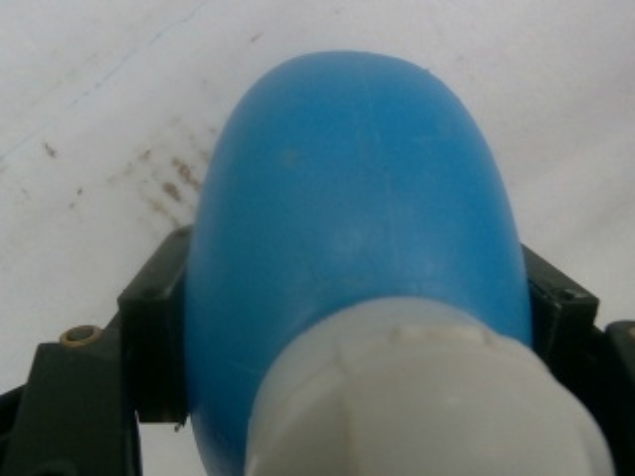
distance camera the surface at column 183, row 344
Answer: Around 3.1 inches.
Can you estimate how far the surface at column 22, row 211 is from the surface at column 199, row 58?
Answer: Around 4.5 inches.
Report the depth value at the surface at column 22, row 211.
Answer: Around 8.0 inches.
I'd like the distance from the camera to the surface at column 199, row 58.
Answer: Around 8.0 inches.
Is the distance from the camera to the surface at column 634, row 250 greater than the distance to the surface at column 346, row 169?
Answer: Yes.
